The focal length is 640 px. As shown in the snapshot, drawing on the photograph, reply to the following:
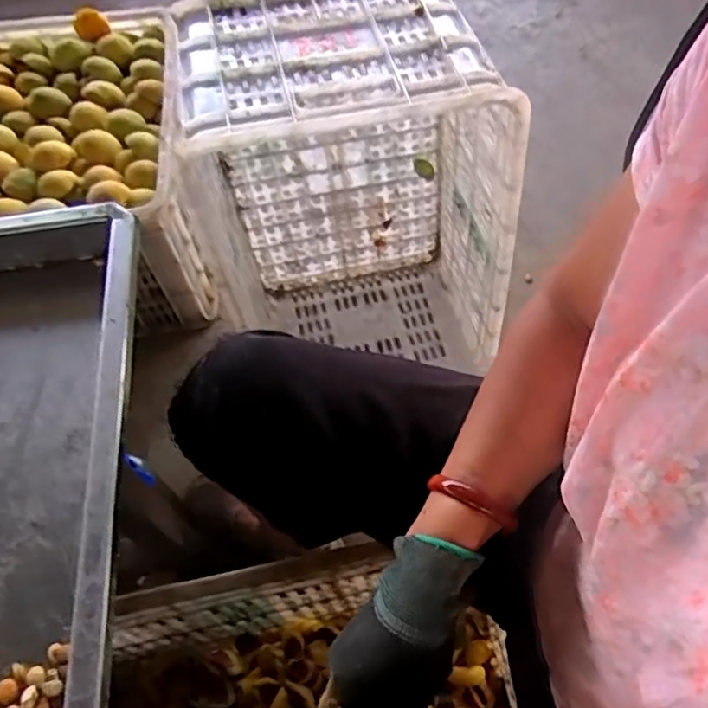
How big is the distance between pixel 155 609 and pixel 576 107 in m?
1.311

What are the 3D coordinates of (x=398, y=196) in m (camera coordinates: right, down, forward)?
(0.077, -0.246, 1.025)

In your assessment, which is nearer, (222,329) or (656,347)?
(656,347)

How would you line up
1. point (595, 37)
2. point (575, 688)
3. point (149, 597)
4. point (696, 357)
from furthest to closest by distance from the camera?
1. point (595, 37)
2. point (149, 597)
3. point (575, 688)
4. point (696, 357)

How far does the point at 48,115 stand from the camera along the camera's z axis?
1.101 meters

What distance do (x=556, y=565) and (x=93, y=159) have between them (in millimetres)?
938

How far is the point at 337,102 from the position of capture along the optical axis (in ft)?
2.164

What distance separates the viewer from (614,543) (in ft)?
1.028

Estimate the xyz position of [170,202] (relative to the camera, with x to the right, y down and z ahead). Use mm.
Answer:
(-260, -218, 998)

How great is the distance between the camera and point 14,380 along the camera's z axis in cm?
63.5

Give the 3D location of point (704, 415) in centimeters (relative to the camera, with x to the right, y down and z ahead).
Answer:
(15.3, 2.7, 26.0)

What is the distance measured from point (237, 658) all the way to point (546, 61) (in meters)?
1.421

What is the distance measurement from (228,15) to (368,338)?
0.500m

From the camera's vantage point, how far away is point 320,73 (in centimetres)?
67.7

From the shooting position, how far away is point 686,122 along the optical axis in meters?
0.246

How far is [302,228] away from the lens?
1051 mm

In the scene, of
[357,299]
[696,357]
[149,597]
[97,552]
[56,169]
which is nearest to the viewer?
[696,357]

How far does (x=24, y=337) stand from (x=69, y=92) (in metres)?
0.683

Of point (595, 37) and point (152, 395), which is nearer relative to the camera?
point (152, 395)

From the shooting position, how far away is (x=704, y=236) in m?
0.257

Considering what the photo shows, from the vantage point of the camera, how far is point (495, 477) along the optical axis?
39.9 centimetres

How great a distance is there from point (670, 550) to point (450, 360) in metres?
0.758
